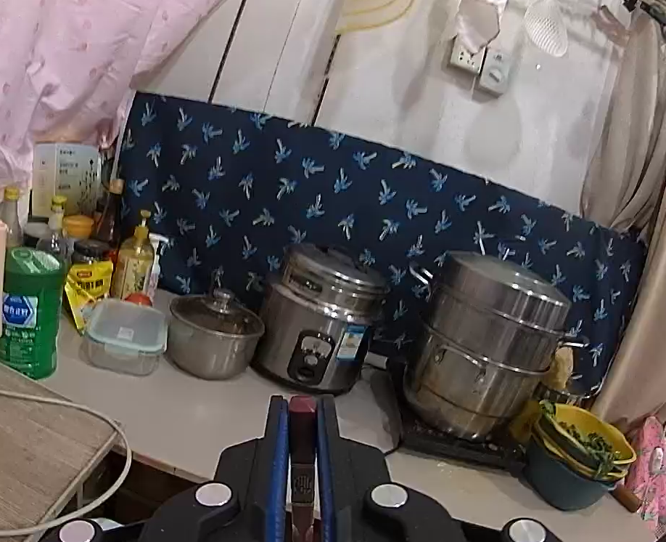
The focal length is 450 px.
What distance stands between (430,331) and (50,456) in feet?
2.21

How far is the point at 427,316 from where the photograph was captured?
2.823 feet

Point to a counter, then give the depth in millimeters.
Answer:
[183, 410], 687 millimeters

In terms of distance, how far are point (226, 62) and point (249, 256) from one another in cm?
54.1

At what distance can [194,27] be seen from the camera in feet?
3.45

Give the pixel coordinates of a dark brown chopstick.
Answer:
(302, 518)

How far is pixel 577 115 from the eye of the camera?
1.14 meters

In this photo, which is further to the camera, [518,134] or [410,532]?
[518,134]

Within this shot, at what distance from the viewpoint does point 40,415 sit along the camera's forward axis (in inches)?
19.05

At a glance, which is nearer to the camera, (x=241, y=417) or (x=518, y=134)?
(x=241, y=417)

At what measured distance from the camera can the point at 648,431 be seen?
37.53 inches

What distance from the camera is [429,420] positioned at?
821mm

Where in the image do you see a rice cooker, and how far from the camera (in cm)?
[319, 321], 83.8 cm

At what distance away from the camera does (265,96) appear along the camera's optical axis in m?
1.13

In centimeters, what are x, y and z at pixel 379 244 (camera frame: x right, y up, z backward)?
(11.3, 6.5, -109.4)

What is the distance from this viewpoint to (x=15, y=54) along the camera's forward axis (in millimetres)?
548

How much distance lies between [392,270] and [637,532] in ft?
2.86

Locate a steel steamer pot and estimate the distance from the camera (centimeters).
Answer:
(481,341), 75.5 centimeters

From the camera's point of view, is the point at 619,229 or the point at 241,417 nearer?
the point at 241,417

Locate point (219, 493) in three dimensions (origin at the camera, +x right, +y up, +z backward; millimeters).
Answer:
(-21, -41, -73)

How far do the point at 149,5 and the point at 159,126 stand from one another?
33.7 centimetres
